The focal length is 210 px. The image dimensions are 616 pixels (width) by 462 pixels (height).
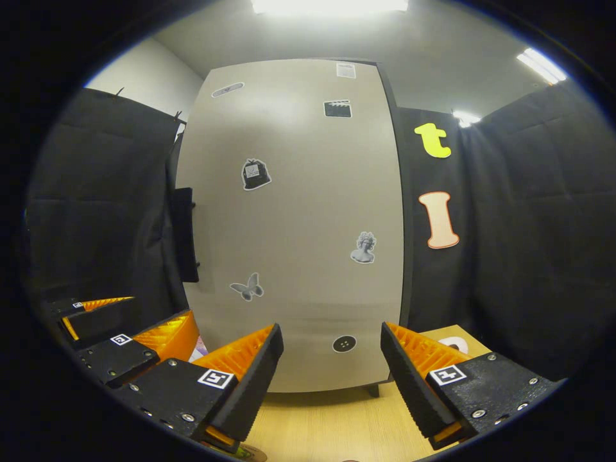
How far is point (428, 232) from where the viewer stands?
0.82 meters

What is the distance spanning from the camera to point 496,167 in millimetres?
633

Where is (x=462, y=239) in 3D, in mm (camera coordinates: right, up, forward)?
(731, -39, 774)

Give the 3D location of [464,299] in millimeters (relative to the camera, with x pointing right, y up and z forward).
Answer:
(747, -378, 723)

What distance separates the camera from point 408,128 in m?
0.95

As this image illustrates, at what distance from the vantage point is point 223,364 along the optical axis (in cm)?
8.2

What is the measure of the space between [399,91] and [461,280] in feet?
4.58

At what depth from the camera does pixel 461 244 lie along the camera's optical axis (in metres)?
0.77

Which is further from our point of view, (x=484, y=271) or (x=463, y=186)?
(x=463, y=186)

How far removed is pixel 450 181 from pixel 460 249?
0.40 m

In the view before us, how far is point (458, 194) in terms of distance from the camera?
0.82 meters

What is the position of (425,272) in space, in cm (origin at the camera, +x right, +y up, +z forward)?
(51.5, -20.7, 78.2)

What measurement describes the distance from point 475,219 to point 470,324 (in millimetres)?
621

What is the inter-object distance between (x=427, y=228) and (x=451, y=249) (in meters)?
0.17

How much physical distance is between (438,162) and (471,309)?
0.89 meters

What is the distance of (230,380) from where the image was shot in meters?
0.06

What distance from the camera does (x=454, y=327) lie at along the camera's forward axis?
61.3 cm

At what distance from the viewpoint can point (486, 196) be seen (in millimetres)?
714

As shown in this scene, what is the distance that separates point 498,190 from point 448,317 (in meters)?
0.74
